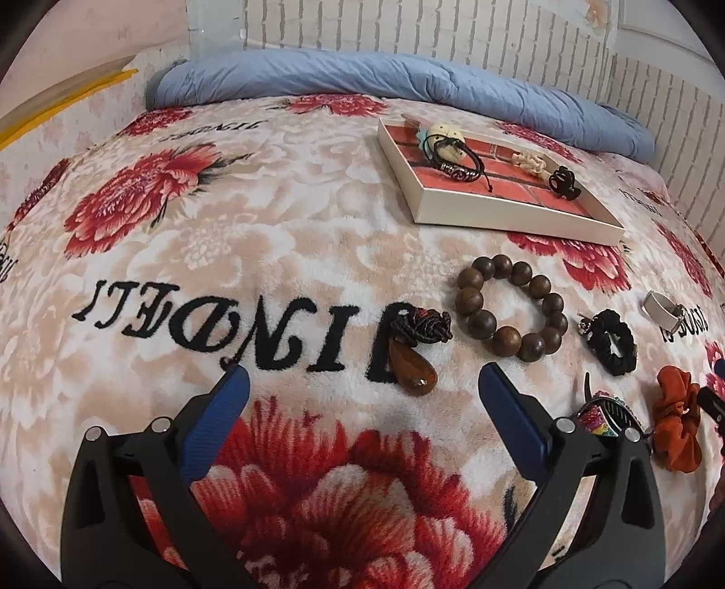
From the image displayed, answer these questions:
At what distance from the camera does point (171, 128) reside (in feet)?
1.61

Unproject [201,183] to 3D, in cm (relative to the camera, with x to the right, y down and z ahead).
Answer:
(-18.5, -12.1, 26.8)

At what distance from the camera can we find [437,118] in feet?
1.80

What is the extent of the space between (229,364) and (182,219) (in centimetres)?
16.9

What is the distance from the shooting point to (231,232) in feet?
0.71

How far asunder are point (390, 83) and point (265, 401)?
841 millimetres

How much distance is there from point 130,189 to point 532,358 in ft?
1.57

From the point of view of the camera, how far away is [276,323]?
0.535 feet

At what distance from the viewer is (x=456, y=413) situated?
133 millimetres

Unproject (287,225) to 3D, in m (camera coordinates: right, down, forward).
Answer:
(-0.062, -0.053, 0.226)

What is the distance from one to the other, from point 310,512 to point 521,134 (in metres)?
0.89

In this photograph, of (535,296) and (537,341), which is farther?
(535,296)

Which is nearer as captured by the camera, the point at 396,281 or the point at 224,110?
the point at 396,281

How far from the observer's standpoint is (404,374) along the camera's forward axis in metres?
0.14

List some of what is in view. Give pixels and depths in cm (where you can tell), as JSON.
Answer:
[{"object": "black scrunchie", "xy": [612, 347]}, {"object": "orange scrunchie", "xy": [678, 424]}, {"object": "rolled blue quilt", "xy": [408, 84], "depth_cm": 64.9}, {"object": "wooden bead bracelet", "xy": [510, 308]}, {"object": "cream knot", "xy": [528, 163], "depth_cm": 36.8}, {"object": "white tray", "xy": [512, 219], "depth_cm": 23.7}]

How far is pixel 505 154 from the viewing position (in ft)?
1.35

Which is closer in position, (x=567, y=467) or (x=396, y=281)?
(x=567, y=467)

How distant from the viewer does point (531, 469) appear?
58mm
